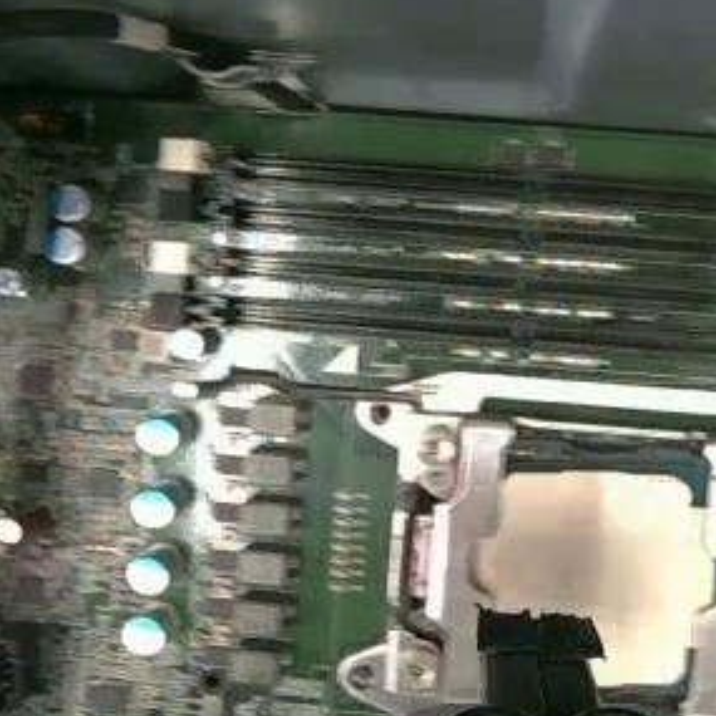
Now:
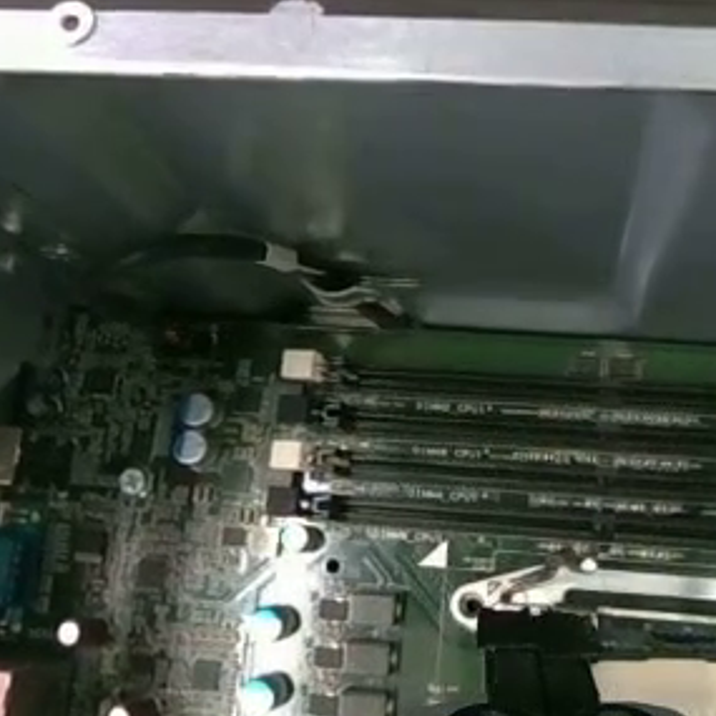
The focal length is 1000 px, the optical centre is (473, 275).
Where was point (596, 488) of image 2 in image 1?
[517, 291]
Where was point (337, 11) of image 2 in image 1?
out of view
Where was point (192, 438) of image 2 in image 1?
[66, 236]
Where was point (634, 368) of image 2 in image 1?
[563, 158]
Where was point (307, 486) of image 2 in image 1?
[199, 289]
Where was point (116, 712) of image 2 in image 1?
[5, 524]
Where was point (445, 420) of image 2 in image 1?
[354, 216]
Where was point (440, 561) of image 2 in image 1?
[348, 366]
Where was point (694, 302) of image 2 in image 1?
[631, 91]
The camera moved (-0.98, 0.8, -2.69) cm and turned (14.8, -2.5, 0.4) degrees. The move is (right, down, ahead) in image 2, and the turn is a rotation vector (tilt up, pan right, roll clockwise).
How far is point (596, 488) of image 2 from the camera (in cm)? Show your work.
Match in image 1: (517, 291)
Lens distortion: small
Without the rotation = (517, 291) rotated by (-14.8, 2.5, -0.4) degrees = (565, 556)
Shift in y = 556 - 488 = 68 px
Pixels from centre = 556 - 275 = 281 px
Depth = (focal length · move down - pixels from centre · move ahead) / shift = (1000 · 0.8 - 281 · (-2.69)) / 68 = (800 - (-755.89)) / 68 = 1555.89 / 68 = 22.9 cm
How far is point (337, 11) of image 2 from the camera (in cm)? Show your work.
Match in image 1: out of view, so can't triangulate
Estimated depth ≈ 9.8 cm
